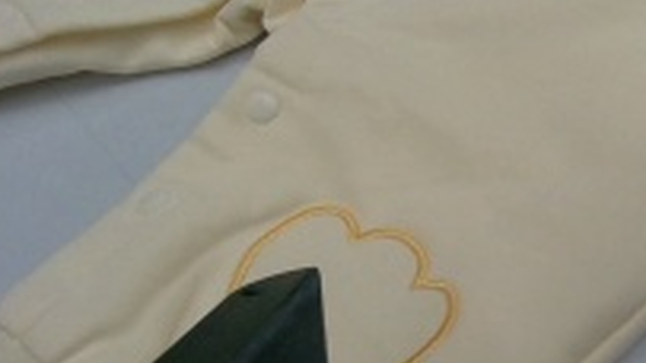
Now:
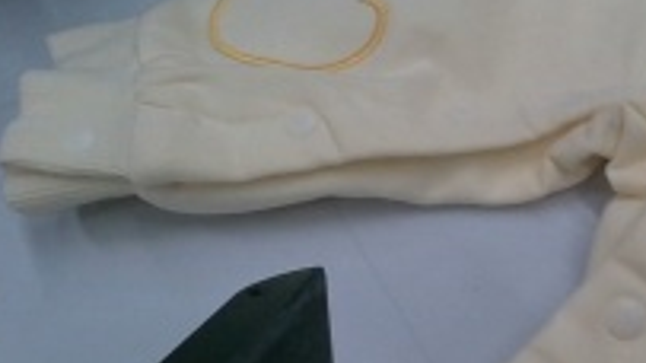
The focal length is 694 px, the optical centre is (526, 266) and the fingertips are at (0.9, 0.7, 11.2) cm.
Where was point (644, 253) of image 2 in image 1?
[272, 59]
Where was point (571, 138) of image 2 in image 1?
[233, 1]
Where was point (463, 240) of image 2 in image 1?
[161, 95]
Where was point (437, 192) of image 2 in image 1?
[134, 60]
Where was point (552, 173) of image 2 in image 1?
[224, 32]
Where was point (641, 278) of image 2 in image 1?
[271, 77]
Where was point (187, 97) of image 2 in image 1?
out of view
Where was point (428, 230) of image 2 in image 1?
[133, 94]
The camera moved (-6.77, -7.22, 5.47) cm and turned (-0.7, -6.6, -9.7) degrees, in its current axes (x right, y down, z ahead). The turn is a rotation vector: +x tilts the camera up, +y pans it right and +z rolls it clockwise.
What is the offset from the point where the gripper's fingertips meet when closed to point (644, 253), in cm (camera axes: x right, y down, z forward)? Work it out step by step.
In image 1: (272, 59)
Lens distortion: small
Without the rotation = (272, 59) rotated by (0.7, 6.6, 9.7) degrees = (396, 24)
Disparity in x = 396 - 644 = -248 px
Pixels from centre = 396 - 526 = -130 px
Depth = (focal length * move right - pixels from centre * move ahead) / disparity = (694 * (-6.77) - (-130) * 5.47) / (-248) = (-4698.38 - (-711.1)) / (-248) = -3987.28 / (-248) = 16.1 cm
Right of the camera = (x - centre x) * depth / focal length = (644 - 526) * 16.1 / 694 = 2.7 cm
Down from the camera = (y - centre y) * depth / focal length = (253 - 266) * 16.1 / 694 = -0.3 cm
From the fingertips = (right, down, depth) - fingertips = (2.7, -0.3, 16.1) - (0.9, 0.7, 11.2) = (1.8, -1.0, 4.9) cm
Between the fingers? no
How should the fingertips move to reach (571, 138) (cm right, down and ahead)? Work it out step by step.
In image 1: (233, 1)
Lens distortion: small
Without the rotation = (233, 1) rotated by (0.7, 6.6, 9.7) degrees = (369, -36)
Disparity in x = 369 - 571 = -202 px
Pixels from centre = 369 - 526 = -157 px
Depth = (focal length * move right - pixels from centre * move ahead) / disparity = (694 * (-6.77) - (-157) * 5.47) / (-202) = (-4698.38 - (-858.79)) / (-202) = -3839.59 / (-202) = 19.0 cm
Right of the camera = (x - centre x) * depth / focal length = (571 - 526) * 19.0 / 694 = 1.2 cm
Down from the camera = (y - centre y) * depth / focal length = (138 - 266) * 19.0 / 694 = -3.5 cm
From the fingertips = (right, down, depth) - fingertips = (1.2, -3.5, 19.0) - (0.9, 0.7, 11.2) = (0.3, -4.2, 7.8) cm
Between the fingers? no
